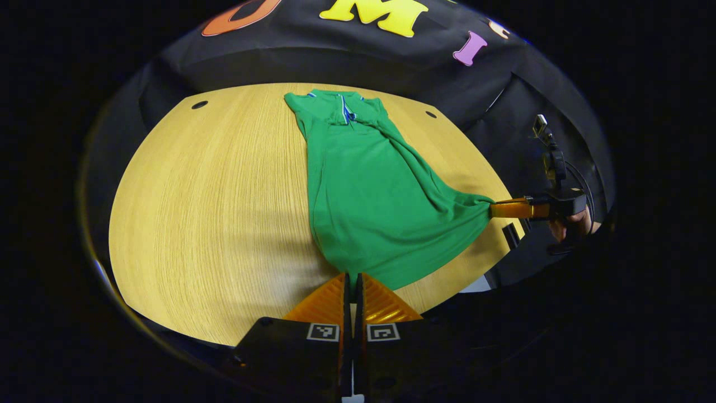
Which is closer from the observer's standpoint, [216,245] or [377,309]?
[377,309]

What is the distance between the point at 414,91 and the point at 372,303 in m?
0.839

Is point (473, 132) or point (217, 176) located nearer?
point (217, 176)

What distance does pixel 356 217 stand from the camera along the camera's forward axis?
236 mm

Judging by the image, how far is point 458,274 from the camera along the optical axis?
0.234 metres

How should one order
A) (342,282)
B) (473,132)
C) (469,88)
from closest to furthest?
(342,282) < (469,88) < (473,132)

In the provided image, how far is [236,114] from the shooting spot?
0.292 meters

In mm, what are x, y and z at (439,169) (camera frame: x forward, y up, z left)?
(371, 93, -189)

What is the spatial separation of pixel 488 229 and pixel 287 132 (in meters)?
0.474

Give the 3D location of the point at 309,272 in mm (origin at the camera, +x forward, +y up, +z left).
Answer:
(185, -87, 54)

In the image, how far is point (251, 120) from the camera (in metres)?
0.293

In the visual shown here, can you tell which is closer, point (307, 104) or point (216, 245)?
point (216, 245)

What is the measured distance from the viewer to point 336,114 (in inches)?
13.96

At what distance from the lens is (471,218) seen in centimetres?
27.5

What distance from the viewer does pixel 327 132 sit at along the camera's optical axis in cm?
31.8

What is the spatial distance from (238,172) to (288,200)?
0.332 feet

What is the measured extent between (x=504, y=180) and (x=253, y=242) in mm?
1363

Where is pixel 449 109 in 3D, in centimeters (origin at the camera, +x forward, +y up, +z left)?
(72.4, 57.3, -49.0)

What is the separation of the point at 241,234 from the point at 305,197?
10.3 centimetres

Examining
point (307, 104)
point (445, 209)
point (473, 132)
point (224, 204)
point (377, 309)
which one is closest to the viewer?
point (377, 309)

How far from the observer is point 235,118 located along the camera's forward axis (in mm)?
283

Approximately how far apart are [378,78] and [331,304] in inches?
29.59

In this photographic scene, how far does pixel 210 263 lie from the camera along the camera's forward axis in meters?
0.148
